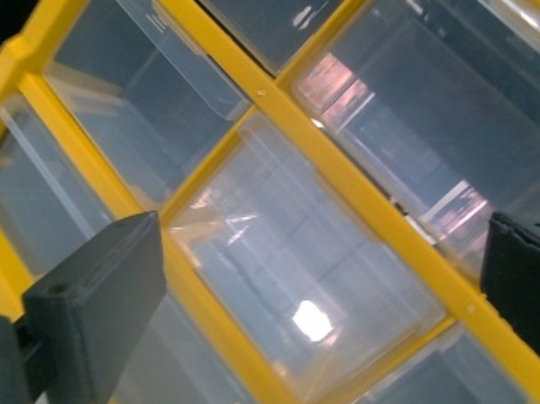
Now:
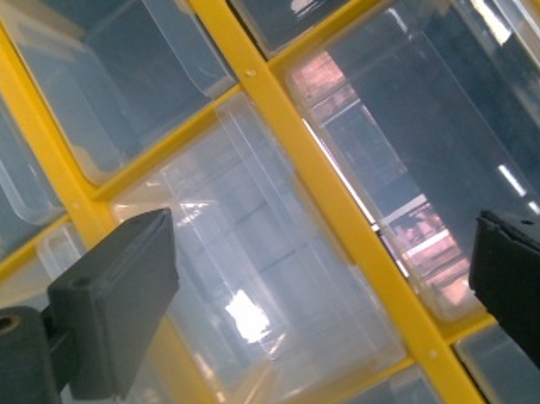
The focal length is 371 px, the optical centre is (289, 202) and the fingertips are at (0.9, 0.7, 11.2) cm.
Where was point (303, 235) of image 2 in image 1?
[348, 240]
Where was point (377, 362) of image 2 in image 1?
[421, 326]
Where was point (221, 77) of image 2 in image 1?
[238, 101]
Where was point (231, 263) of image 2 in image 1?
[291, 277]
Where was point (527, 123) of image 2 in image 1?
[519, 82]
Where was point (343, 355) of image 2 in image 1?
[393, 329]
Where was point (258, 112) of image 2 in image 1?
[276, 125]
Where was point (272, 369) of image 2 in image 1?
[334, 355]
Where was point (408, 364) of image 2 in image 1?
[450, 323]
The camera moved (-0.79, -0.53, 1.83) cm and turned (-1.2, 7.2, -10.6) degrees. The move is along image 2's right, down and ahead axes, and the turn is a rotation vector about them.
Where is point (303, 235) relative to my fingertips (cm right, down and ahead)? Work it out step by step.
Same point in image 1: (348, 240)
Lens distortion: small
Without the rotation = (348, 240) rotated by (1.2, -7.2, 10.6) degrees = (294, 238)
Parallax in x = 294 − 303 = -9 px, too small to triangulate
Depth ≈ 14.4 cm
Right of the camera = (x − centre x) × depth ÷ focal length = (303 − 289) × 14.4 ÷ 371 = 0.5 cm
Down from the camera = (y − centre y) × depth ÷ focal length = (235 − 202) × 14.4 ÷ 371 = 1.3 cm
From the fingertips = (right, down, depth) − fingertips = (0.5, 1.3, 14.4) − (0.9, 0.7, 11.2) = (-0.4, 0.6, 3.2) cm
Is that point where the fingertips would close? no
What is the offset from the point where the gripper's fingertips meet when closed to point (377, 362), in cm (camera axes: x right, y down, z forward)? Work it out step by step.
Same point in image 1: (421, 326)
Lens distortion: small
Without the rotation = (421, 326) rotated by (1.2, -7.2, 10.6) degrees = (347, 331)
Parallax in y = 331 − 362 = -31 px
Pixels from centre = 331 − 202 = 129 px
Depth = (focal length × move down − pixels from centre × move ahead) ÷ parallax = (371 × (-0.53) − 129 × 1.83) ÷ (-31) = (-196.63 − 236.07) ÷ (-31) = -432.7 ÷ (-31) = 14.0 cm
Right of the camera = (x − centre x) × depth ÷ focal length = (377 − 289) × 14.0 ÷ 371 = 3.3 cm
Down from the camera = (y − centre y) × depth ÷ focal length = (362 − 202) × 14.0 ÷ 371 = 6.0 cm
From the fingertips = (right, down, depth) − fingertips = (3.3, 6.0, 14.0) − (0.9, 0.7, 11.2) = (2.4, 5.3, 2.8) cm
Is that point where the fingertips would close? no
